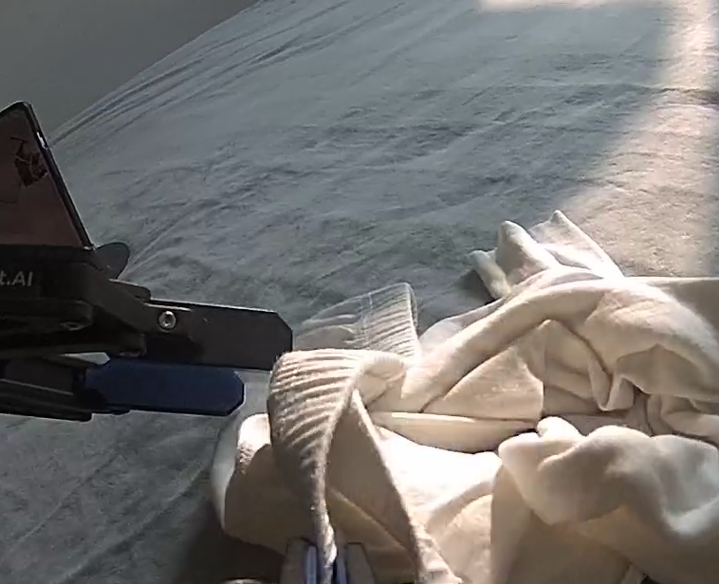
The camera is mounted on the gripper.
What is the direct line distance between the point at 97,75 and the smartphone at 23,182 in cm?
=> 140.5 centimetres.
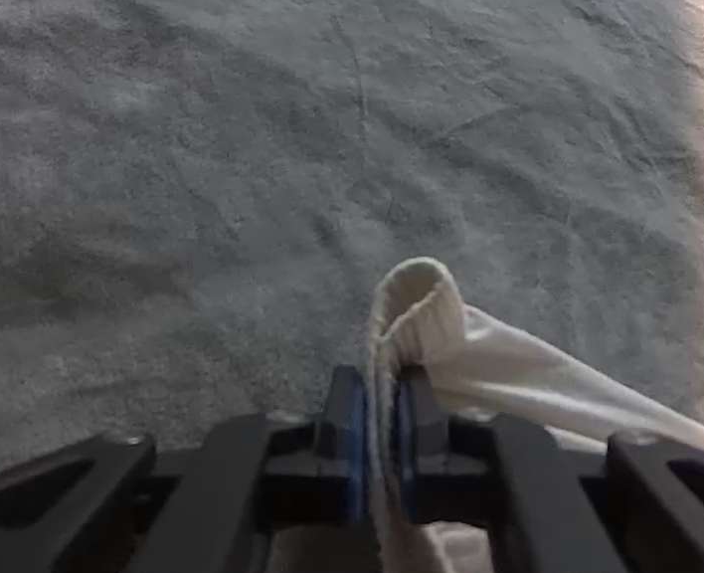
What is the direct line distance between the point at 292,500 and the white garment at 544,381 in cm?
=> 9.0 centimetres.
